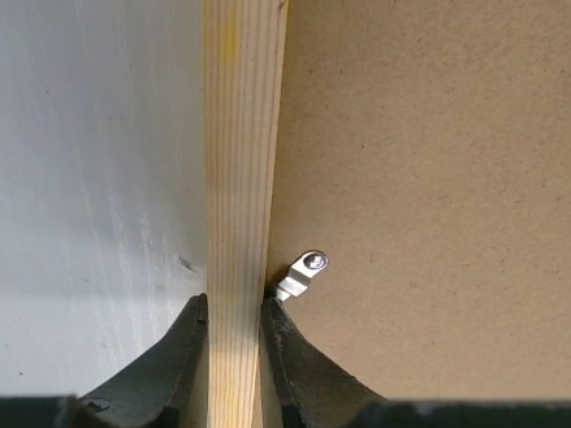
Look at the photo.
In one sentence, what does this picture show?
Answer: It shows a gripper's dark fingers on either side of a pale wooden strip that runs along the edge of a brown panel with a small metal fitting on it.
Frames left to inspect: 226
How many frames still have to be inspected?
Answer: There are 226 frames left to inspect.
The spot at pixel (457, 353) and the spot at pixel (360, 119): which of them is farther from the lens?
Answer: The spot at pixel (457, 353)
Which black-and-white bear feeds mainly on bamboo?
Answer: The giant panda
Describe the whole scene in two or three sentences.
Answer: A pale strip of wood runs from the top to the bottom of the view, between the two dark fingers of a gripper. To its right is a flat brown panel with a small shiny metal piece fixed by a screw, and to its left is a smooth, light grey surface with faint marks.
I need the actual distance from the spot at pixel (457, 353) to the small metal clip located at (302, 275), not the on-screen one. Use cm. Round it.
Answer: Around 7 cm
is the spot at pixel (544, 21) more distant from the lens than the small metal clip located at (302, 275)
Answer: No
